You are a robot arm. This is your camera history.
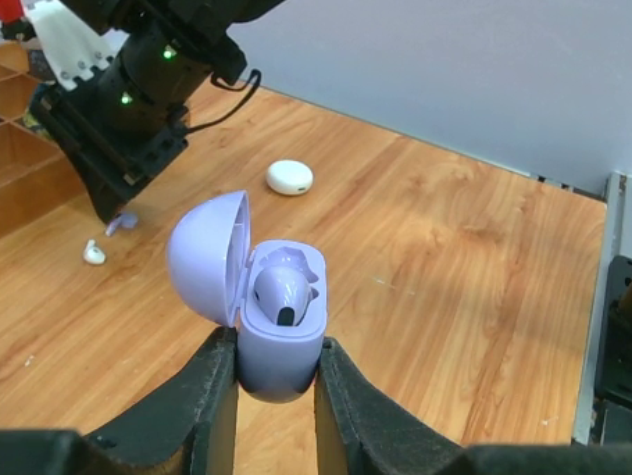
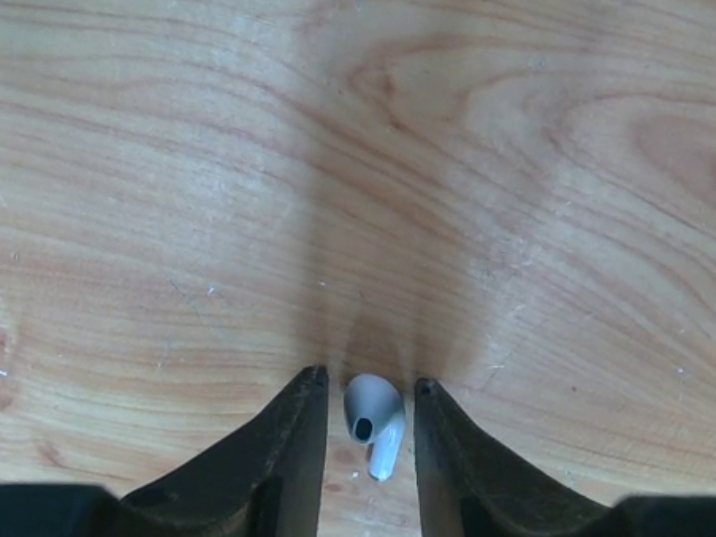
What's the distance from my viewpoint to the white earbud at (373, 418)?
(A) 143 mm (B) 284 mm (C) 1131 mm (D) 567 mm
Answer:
(A)
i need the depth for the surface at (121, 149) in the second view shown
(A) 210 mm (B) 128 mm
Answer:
(B)
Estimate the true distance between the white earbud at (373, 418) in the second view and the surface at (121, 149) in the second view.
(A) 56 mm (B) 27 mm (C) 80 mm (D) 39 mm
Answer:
(C)
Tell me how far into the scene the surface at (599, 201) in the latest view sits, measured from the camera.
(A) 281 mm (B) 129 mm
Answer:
(B)
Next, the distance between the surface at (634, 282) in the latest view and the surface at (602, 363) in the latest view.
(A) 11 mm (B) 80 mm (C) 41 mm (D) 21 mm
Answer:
(D)
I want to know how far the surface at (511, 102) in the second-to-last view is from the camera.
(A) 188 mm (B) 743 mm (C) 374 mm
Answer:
(B)
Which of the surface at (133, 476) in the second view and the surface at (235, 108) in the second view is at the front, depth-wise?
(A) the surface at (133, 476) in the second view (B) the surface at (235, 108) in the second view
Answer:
(B)
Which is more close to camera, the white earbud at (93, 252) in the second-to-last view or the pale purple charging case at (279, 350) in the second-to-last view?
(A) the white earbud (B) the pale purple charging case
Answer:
(B)
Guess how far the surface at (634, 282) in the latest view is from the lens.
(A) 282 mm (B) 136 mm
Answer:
(B)
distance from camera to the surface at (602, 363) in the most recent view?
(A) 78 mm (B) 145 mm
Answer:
(B)
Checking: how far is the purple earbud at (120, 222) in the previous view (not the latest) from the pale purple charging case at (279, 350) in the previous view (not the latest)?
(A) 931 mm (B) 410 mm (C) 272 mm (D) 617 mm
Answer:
(B)
